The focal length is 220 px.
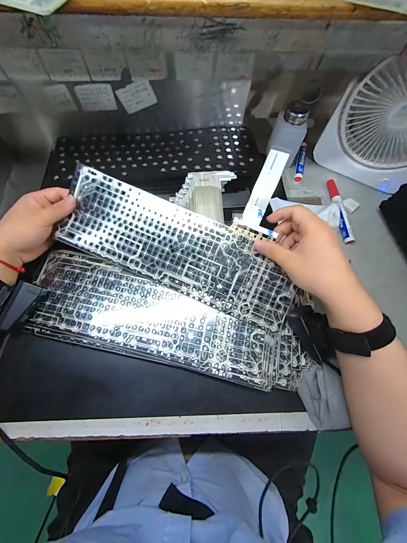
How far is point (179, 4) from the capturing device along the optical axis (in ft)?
0.612

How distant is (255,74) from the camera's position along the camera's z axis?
48.8 cm

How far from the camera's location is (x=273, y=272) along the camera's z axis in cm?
31.3

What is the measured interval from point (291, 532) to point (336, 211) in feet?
1.889

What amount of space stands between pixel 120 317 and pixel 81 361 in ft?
0.264

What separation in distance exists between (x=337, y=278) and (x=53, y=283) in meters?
0.388

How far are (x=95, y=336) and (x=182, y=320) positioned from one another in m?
0.123

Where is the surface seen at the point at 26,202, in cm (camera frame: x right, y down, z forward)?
(-25.4, -9.8, 30.2)

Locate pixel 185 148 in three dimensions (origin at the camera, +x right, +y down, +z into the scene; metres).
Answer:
(-0.036, -0.234, 0.413)

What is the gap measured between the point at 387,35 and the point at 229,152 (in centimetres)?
22.9

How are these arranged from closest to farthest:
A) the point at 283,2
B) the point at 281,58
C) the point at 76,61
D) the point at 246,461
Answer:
1. the point at 283,2
2. the point at 76,61
3. the point at 246,461
4. the point at 281,58

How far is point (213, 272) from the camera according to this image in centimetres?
32.0

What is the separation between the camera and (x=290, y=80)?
496mm

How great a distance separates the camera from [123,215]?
0.329 meters

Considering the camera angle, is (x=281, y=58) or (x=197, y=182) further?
(x=281, y=58)

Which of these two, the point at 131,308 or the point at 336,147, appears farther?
the point at 336,147

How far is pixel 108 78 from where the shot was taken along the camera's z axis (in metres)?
0.351

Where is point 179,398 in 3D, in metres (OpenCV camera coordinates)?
(-0.034, 0.170, 0.284)

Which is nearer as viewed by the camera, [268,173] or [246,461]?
[268,173]

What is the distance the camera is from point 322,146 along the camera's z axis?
0.437 m

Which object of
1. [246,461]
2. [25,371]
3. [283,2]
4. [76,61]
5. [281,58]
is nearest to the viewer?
[283,2]

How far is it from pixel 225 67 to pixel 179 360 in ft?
1.516

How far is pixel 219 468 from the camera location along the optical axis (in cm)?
37.5
